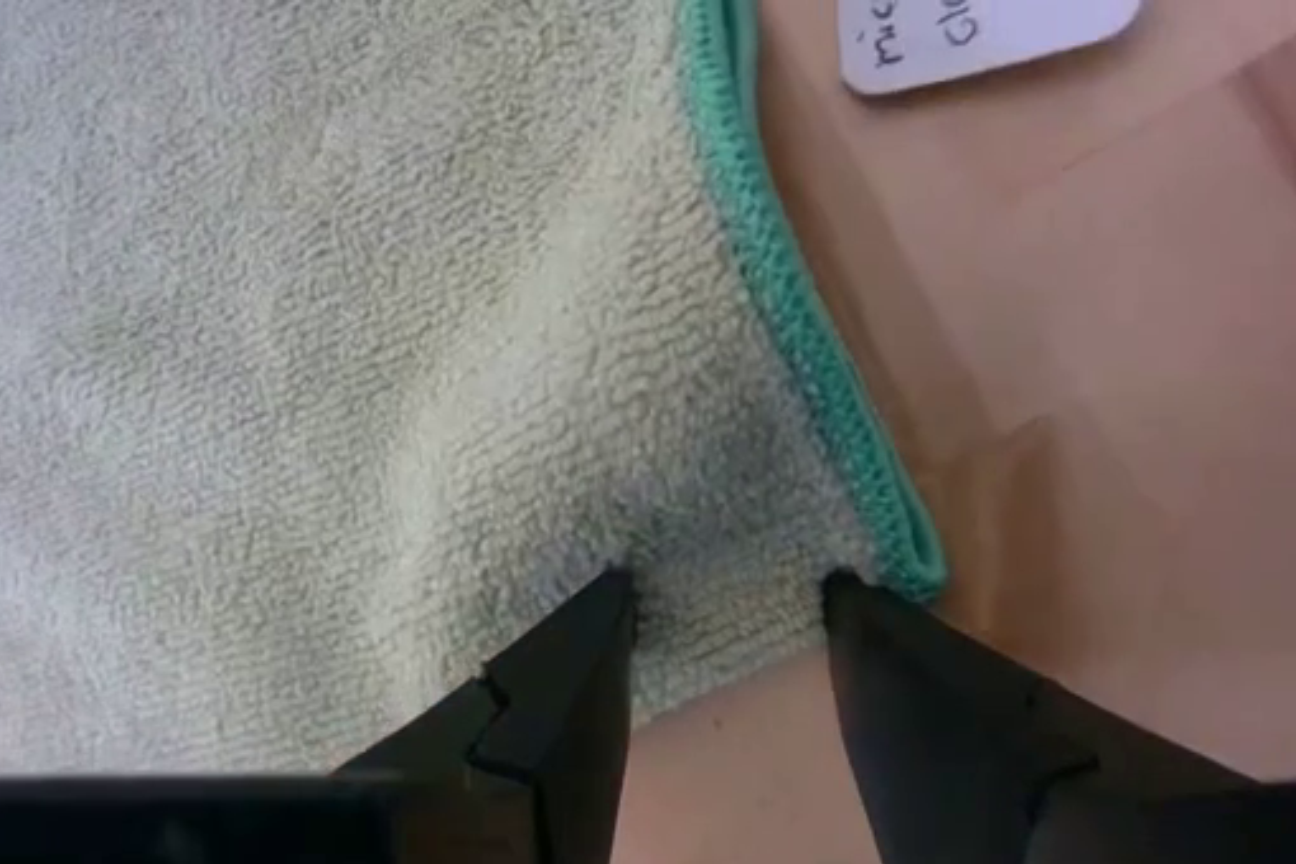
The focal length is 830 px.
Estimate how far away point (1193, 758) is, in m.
0.06
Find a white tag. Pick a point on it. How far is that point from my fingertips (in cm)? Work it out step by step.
Where the fingertips would meet: pixel (734, 610), depth ≈ 11.0 cm
White tag: pixel (982, 39), depth ≈ 11.1 cm
Forward = object depth - fingertip depth = 11.1 - 11.0 = 0.1 cm
Right of the fingertips ≈ 3.4 cm
Down from the fingertips ≈ -7.7 cm
Distance = √(forward² + right² + down²) = √(0.1² + 3.4² + (-7.7)²) = 8.4 cm
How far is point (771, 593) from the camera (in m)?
0.12
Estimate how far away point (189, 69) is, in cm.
15.9
